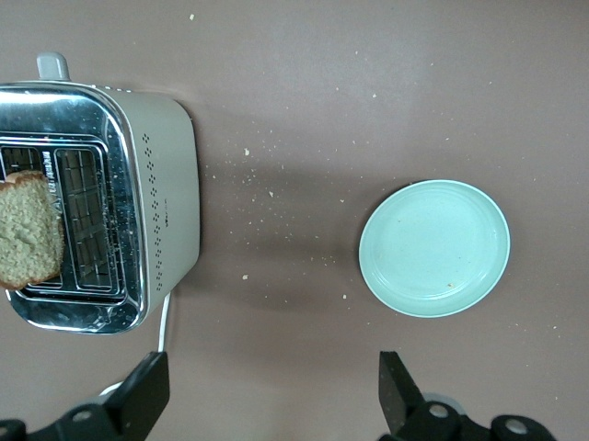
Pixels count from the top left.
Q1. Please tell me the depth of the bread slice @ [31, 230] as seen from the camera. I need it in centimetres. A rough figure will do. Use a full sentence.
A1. The bread slice @ [31, 230] sits 33 centimetres from the camera.

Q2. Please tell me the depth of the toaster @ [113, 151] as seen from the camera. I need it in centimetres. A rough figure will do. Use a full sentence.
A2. The toaster @ [113, 151] sits 31 centimetres from the camera.

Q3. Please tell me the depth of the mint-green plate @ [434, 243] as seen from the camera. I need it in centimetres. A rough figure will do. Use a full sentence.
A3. The mint-green plate @ [434, 243] sits 49 centimetres from the camera.

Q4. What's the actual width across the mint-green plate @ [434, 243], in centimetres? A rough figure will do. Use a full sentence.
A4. The physical width of the mint-green plate @ [434, 243] comes out to 20 centimetres.

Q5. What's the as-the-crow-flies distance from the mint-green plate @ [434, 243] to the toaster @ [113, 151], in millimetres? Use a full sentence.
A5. The direct distance between the mint-green plate @ [434, 243] and the toaster @ [113, 151] works out to 406 millimetres.

